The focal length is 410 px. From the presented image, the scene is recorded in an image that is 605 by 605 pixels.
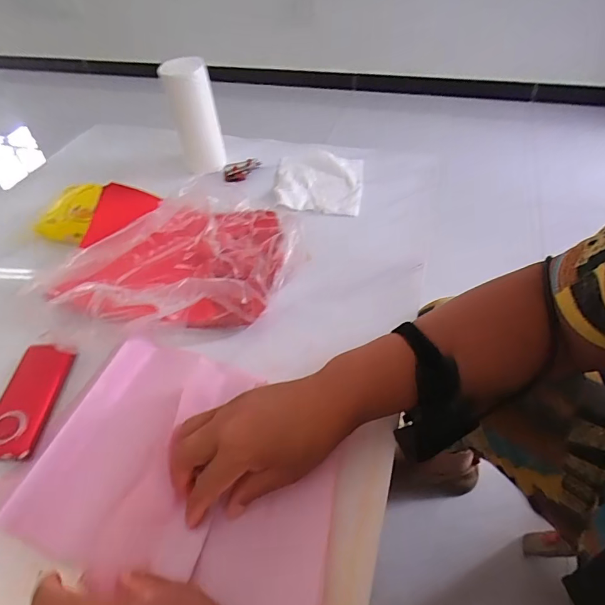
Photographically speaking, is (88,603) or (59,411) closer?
(88,603)

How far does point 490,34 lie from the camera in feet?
3.17

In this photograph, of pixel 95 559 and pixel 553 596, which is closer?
pixel 95 559

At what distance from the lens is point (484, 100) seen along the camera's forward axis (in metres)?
1.18

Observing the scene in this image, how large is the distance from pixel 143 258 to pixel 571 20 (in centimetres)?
119.5

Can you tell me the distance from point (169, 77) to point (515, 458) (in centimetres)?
60.8

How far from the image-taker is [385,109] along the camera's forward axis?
122.6 centimetres

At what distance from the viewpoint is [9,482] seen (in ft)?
1.16

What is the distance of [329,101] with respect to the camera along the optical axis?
128.9cm

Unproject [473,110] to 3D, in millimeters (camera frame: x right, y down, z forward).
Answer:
(490, -552, 1178)

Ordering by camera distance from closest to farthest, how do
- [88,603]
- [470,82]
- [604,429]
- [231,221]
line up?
[88,603], [604,429], [231,221], [470,82]

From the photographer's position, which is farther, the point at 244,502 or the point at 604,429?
the point at 604,429

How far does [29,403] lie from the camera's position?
38.5 cm

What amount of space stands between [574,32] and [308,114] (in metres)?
0.73

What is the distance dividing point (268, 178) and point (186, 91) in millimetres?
164

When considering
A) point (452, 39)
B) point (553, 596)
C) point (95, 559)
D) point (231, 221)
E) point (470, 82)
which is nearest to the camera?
point (95, 559)

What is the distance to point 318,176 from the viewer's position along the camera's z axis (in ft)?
2.03

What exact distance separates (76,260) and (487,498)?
71.8 centimetres

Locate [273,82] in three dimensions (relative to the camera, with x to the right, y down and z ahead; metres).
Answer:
(-0.094, -0.704, 1.310)

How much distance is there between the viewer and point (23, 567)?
31.0cm

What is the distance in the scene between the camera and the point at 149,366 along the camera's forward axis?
393mm

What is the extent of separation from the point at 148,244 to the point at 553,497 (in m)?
0.48

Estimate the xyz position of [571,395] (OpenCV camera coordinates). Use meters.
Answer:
(0.249, 0.086, 0.382)
